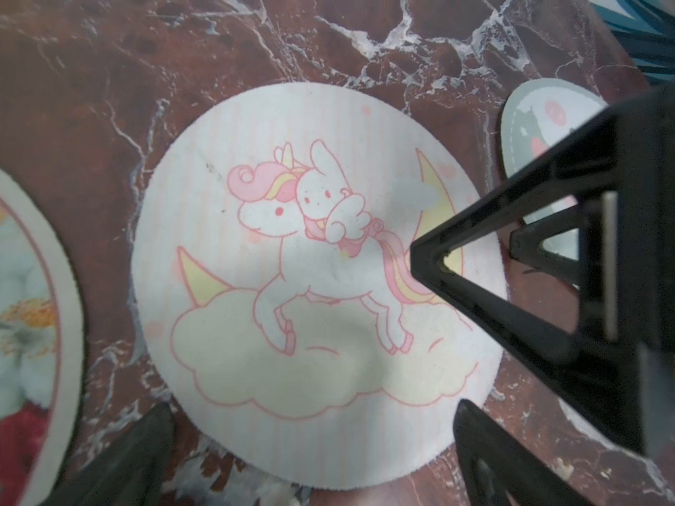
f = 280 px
I'd like the distance from the camera to the spot at column 5, row 137. (Unit: inches) Leave out the unit.
=> 3.8
I'd like the distance from the camera to the unicorn coaster located at column 304, row 285. (Unit: inches) Leave out the unit.
=> 4.9
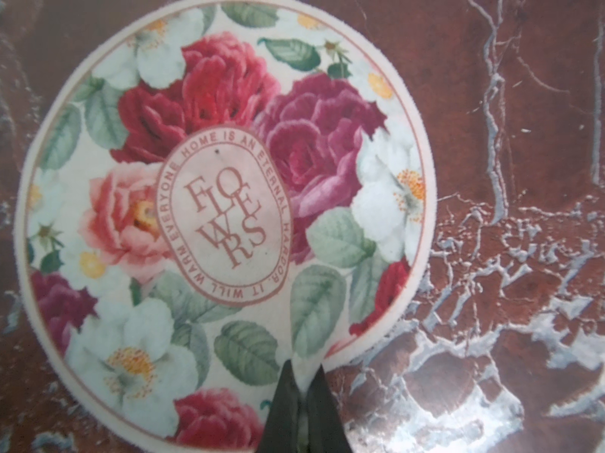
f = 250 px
I'd like the distance from the camera to the spot at column 335, row 307. (Unit: inches) Leave out the unit.
=> 3.9
I'd like the distance from the camera to the round coaster located at column 222, row 219. (Unit: inches) Leave out the unit.
=> 4.0
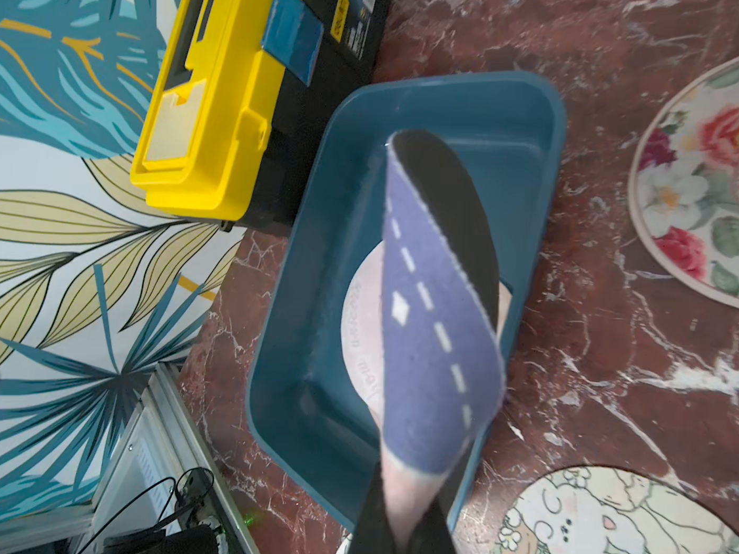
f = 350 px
I'd like the distance from the camera to the box located at column 283, row 347. (Unit: inches) Leave out the unit.
=> 15.6
I'd like the distance from the camera to the spot at column 526, row 445. (Unit: inches) Leave out the unit.
=> 10.8
